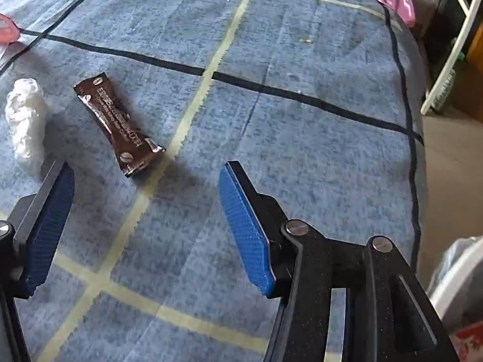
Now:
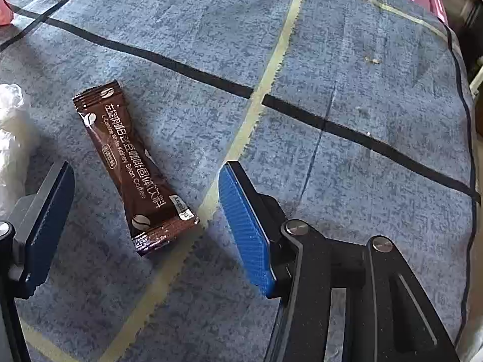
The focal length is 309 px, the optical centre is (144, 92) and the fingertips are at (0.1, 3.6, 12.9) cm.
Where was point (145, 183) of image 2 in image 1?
[127, 131]
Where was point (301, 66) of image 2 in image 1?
[243, 50]
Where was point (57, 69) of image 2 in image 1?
[59, 70]
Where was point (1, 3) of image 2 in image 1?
[10, 25]
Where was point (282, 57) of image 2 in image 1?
[228, 46]
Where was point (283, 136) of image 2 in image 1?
[228, 98]
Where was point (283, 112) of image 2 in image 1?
[228, 82]
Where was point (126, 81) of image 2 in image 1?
[111, 73]
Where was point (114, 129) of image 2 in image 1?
[104, 102]
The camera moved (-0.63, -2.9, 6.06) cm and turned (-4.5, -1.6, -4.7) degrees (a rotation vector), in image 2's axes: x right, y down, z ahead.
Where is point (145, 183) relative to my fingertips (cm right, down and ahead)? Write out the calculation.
Same point in image 1: (127, 131)
Lens distortion: small
Without the rotation = (127, 131) rotated by (4.5, 1.6, 4.7) degrees = (134, 105)
Parallax in y = 105 - 183 = -78 px
Pixels from centre = 105 - 92 = 13 px
Depth = (focal length * move down - pixels from centre * move ahead) / parallax = (309 * (-2.9) - 13 * 6.06) / (-78) = (-896.1 - 78.78) / (-78) = -974.88 / (-78) = 12.5 cm
Right of the camera = (x - centre x) * depth / focal length = (145 - 144) * 12.5 / 309 = 0.0 cm
Down from the camera = (y - centre y) * depth / focal length = (183 - 92) * 12.5 / 309 = 3.7 cm
Offset = (right, down, depth) - fingertips = (0.0, 3.7, 12.5) - (0.1, 3.6, 12.9) = (-0.1, 0.1, -0.4) cm
Would closing now pinch that exact spot? yes
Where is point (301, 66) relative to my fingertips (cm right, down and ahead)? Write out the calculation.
Same point in image 1: (243, 50)
Lens distortion: too large to triangulate
Depth ~ 16.8 cm
Right of the camera ~ 9.5 cm
Down from the camera ~ -1.5 cm
Offset = (right, down, depth) - fingertips = (9.5, -1.5, 16.8) - (0.1, 3.6, 12.9) = (9.4, -5.1, 3.9) cm
Would closing now pinch that exact spot? no
